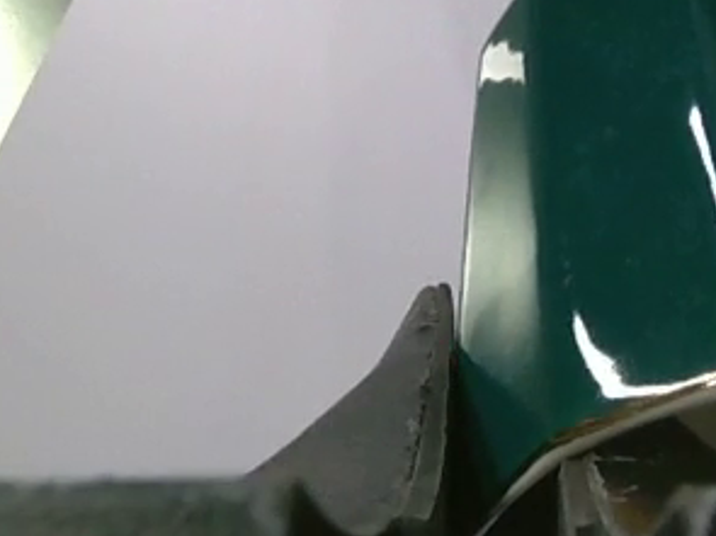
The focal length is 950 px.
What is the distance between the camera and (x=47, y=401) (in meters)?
0.671

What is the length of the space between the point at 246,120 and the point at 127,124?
0.088 metres

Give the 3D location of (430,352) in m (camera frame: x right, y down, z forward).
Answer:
(0.009, 0.010, 0.116)

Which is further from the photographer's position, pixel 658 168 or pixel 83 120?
pixel 83 120

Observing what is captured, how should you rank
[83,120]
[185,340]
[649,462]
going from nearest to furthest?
[649,462]
[185,340]
[83,120]

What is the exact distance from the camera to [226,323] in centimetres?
65.4

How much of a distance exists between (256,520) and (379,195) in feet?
1.997

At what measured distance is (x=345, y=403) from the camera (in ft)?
0.334

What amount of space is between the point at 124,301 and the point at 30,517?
0.653 metres

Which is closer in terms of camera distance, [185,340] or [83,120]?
[185,340]

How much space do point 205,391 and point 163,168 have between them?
0.160m

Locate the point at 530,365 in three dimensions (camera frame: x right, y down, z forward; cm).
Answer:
(1.8, 1.0, 10.0)

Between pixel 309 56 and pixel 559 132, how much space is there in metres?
0.592

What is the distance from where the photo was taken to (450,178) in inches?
25.08

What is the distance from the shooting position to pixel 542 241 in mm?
105

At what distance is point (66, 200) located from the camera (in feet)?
2.309

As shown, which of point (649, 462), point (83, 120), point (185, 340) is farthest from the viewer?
point (83, 120)

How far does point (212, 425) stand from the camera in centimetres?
64.2

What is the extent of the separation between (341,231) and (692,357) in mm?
566

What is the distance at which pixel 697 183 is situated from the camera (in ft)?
0.312

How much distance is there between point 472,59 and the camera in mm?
655

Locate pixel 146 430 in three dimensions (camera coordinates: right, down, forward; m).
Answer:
(-0.132, 0.103, 0.651)
